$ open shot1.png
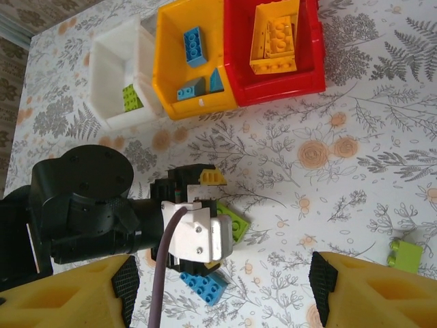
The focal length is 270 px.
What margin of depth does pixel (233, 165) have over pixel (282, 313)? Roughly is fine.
3 inches.
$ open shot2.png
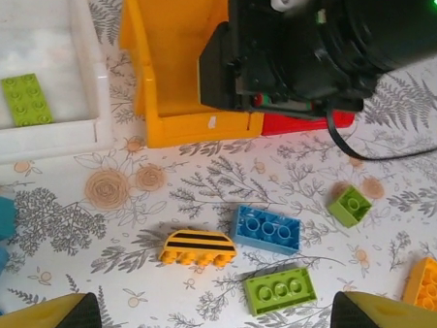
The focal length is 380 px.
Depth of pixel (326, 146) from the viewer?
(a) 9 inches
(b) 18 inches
b
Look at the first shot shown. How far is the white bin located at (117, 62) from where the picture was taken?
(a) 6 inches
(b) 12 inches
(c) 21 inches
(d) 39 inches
c
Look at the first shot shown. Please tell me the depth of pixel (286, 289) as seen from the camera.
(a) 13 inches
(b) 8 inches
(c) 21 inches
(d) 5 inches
a
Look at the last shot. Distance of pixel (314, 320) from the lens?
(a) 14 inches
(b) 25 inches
a
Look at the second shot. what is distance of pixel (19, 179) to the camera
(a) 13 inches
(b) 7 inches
a
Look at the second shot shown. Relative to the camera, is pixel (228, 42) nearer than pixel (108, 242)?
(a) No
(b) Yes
b
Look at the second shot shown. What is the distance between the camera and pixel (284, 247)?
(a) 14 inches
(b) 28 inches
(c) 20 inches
a
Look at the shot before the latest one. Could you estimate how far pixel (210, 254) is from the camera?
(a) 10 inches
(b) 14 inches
a
